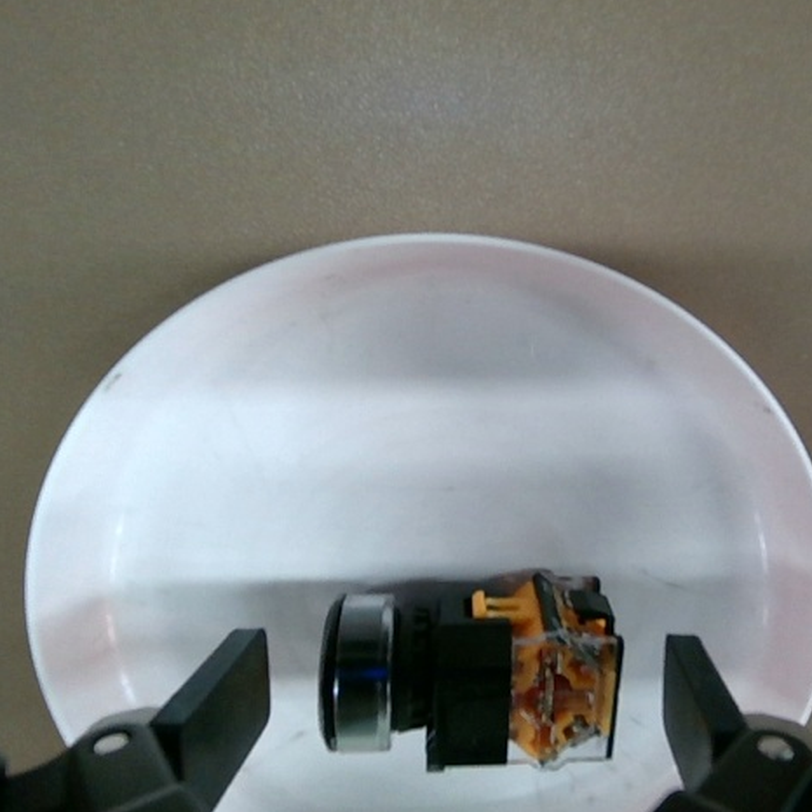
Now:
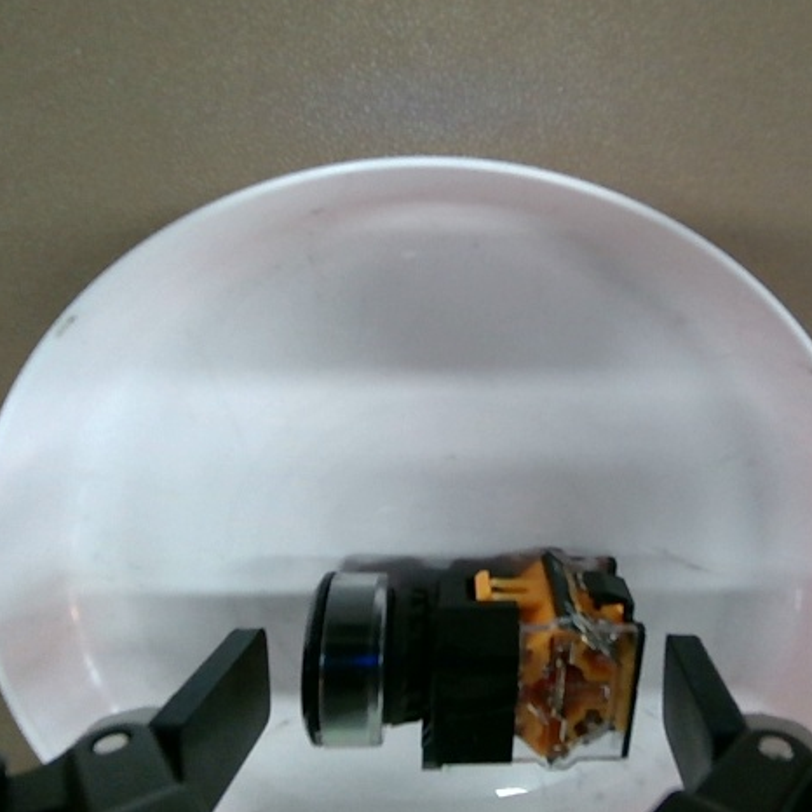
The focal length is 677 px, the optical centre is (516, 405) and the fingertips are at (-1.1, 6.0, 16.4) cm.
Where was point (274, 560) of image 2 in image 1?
[290, 582]
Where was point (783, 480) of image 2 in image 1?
[746, 506]
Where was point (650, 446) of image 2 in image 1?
[627, 476]
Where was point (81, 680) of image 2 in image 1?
[117, 695]
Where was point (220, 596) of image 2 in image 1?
[241, 616]
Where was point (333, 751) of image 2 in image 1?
[347, 757]
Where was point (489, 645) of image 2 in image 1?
[485, 658]
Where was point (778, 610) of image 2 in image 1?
[747, 619]
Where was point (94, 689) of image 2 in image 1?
[129, 703]
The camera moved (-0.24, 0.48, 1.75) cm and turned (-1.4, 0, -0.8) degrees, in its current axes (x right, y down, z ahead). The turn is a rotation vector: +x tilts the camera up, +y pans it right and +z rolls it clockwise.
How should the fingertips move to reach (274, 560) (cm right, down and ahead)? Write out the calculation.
Match in image 1: (290, 582)
Lens distortion: small
Corrected for the turn = (290, 582) rotated by (1.4, 0, 0.8) degrees = (289, 561)
Shift in x = 289 − 274 = 15 px
Pixels from centre = 289 − 516 = -227 px
Depth = (focal length × move right − pixels from centre × move ahead) ÷ shift = (677 × (-0.24) − (-227) × 1.75) ÷ 15 = (-162.48 − (-397.25)) ÷ 15 = 234.77 ÷ 15 = 15.7 cm
Right of the camera = (x − centre x) × depth ÷ focal length = (274 − 516) × 15.7 ÷ 677 = -5.6 cm
Down from the camera = (y − centre y) × depth ÷ focal length = (560 − 405) × 15.7 ÷ 677 = 3.6 cm
Offset = (right, down, depth) − fingertips = (-5.6, 3.6, 15.7) − (-1.1, 6.0, 16.4) = (-4.5, -2.4, -0.7) cm
Between the fingers? no
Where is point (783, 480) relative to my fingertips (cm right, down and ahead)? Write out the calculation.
Match in image 1: (746, 506)
Lens distortion: small
Corrected for the turn = (746, 506) rotated by (1.4, 0, 0.8) degrees = (744, 492)
Shift in x = 744 − 783 = -39 px
Pixels from centre = 744 − 516 = 228 px
Depth = (focal length × move right − pixels from centre × move ahead) ÷ shift = (677 × (-0.24) − 228 × 1.75) ÷ (-39) = (-162.48 − 399) ÷ (-39) = -561.48 ÷ (-39) = 14.4 cm
Right of the camera = (x − centre x) × depth ÷ focal length = (783 − 516) × 14.4 ÷ 677 = 5.7 cm
Down from the camera = (y − centre y) × depth ÷ focal length = (480 − 405) × 14.4 ÷ 677 = 1.6 cm
Offset = (right, down, depth) − fingertips = (5.7, 1.6, 14.4) − (-1.1, 6.0, 16.4) = (6.8, -4.4, -2.0) cm
Between the fingers? no
